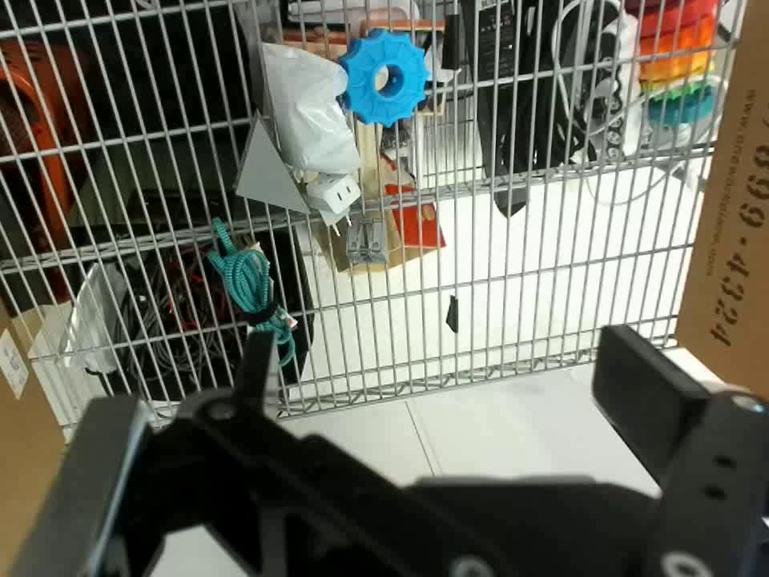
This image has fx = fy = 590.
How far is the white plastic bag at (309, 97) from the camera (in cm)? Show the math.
Physical size ≈ 10.5 cm
Edges: (302, 50), (321, 171)
Apparent size = √((321 - 302)² + (171 - 50)²) = 122 px
Distance from the camera = focal length · physical size / apparent size = 590 · 10.5 / 122 = 50.8 cm
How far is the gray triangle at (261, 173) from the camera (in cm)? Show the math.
Physical size ≈ 4.9 cm
Edges: (236, 187), (283, 162)
Apparent size = √((283 - 236)² + (187 - 162)²) = 53 px
Distance from the camera = focal length · physical size / apparent size = 590 · 4.9 / 53 = 54.5 cm
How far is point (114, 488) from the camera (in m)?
0.091
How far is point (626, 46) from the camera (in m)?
0.925
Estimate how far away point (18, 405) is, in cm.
61.3
